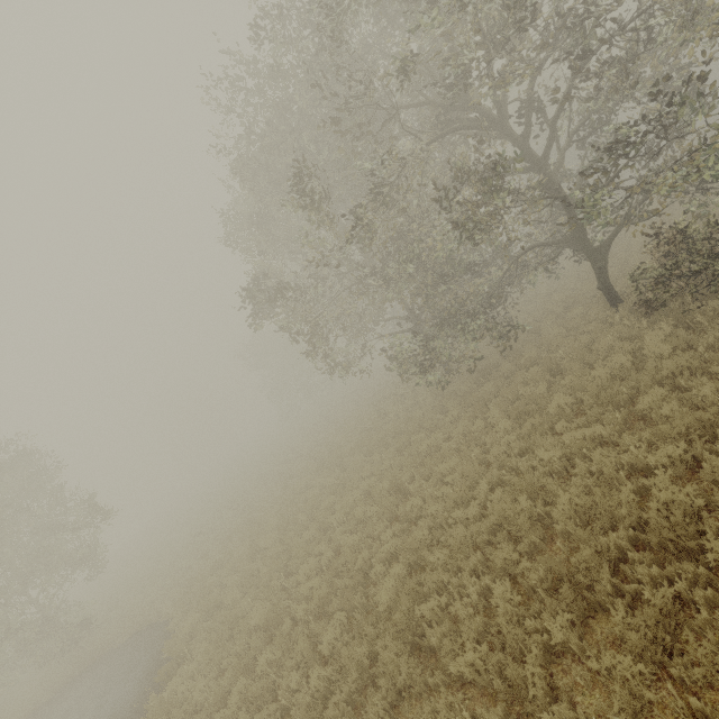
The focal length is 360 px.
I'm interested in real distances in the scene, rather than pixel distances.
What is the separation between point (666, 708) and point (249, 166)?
18.0 meters

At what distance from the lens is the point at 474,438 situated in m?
11.3

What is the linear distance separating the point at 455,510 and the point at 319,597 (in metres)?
3.88

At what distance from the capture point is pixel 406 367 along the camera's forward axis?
655 inches

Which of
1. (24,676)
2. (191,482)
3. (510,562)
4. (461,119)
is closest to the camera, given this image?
(510,562)

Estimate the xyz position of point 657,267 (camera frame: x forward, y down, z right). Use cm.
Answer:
(1075, -274, 892)

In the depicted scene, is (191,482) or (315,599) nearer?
(315,599)

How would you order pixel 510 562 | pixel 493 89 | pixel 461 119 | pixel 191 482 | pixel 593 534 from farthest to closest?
pixel 191 482, pixel 461 119, pixel 493 89, pixel 510 562, pixel 593 534

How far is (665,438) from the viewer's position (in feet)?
21.7

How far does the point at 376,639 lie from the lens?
648 centimetres

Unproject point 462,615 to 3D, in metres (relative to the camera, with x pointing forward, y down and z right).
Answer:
(6.02, 4.28, 1.72)

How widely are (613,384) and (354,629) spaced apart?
8.54 m

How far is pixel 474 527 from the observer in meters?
7.68

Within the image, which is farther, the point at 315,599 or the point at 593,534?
the point at 315,599

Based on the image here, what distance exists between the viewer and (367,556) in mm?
9273

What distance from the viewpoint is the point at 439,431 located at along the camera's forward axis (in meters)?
13.4

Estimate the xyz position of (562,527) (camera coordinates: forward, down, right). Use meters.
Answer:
(6.39, 2.99, 3.60)

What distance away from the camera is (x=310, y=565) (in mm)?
10461

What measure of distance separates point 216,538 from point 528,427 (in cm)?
1853

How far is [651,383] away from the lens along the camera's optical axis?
827 cm

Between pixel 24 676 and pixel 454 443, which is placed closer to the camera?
pixel 454 443

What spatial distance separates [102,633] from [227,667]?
604 inches
